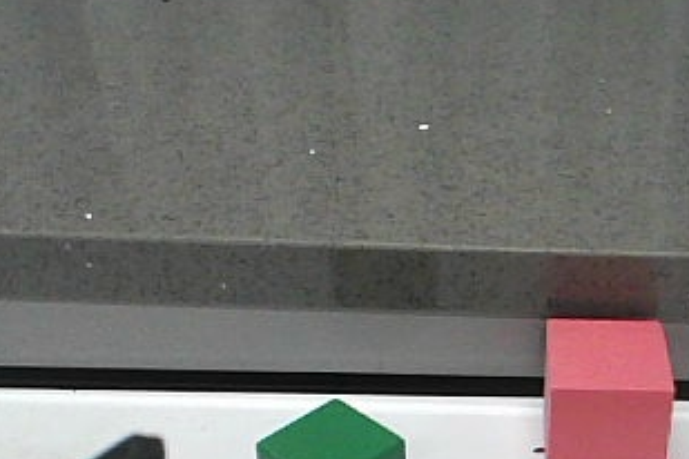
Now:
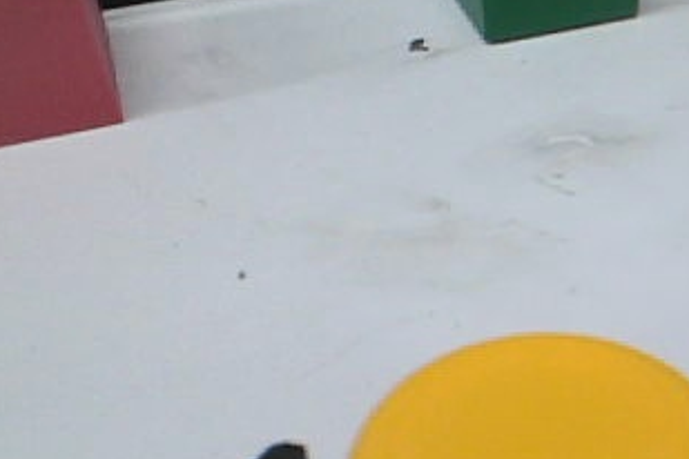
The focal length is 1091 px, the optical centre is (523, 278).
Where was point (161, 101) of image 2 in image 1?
out of view
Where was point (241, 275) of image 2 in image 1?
out of view
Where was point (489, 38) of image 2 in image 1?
out of view
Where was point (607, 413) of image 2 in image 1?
out of view
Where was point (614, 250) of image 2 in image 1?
out of view
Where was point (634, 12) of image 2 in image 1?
out of view
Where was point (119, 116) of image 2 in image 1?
out of view
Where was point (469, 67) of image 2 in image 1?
out of view
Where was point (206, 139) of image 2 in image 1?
out of view
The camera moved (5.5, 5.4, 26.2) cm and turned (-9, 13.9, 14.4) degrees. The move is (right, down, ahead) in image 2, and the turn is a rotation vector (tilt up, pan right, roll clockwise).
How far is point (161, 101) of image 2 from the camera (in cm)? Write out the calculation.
Match in image 1: out of view, so can't triangulate
Depth ≈ 29.6 cm
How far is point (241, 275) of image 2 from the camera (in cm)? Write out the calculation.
Match in image 1: out of view, so can't triangulate
Depth ≈ 24.1 cm
